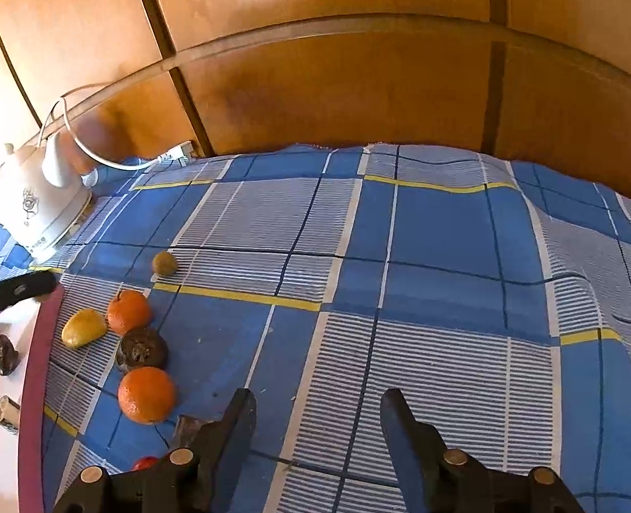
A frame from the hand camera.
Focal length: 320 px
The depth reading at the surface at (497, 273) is 217 mm.
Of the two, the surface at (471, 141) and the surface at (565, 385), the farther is the surface at (471, 141).
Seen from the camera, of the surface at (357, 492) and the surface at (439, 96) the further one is the surface at (439, 96).
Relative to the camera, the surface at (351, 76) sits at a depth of 321 mm.
